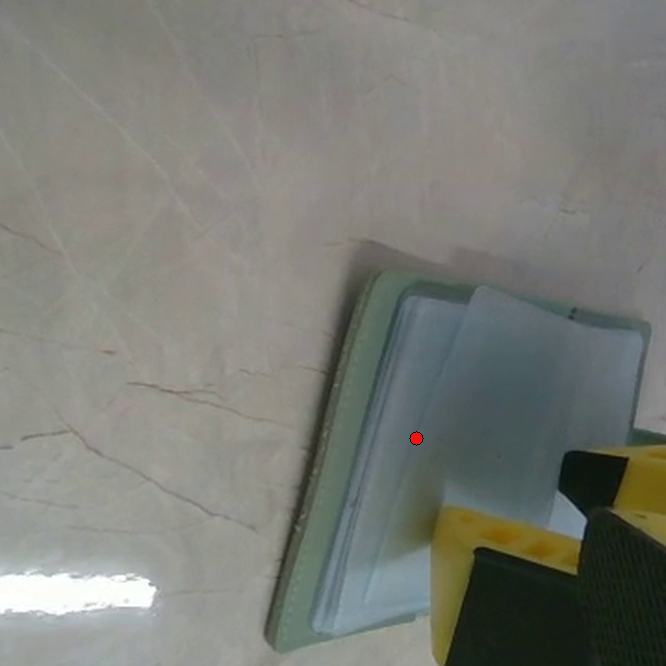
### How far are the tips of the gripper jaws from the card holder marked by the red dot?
11.5 centimeters.

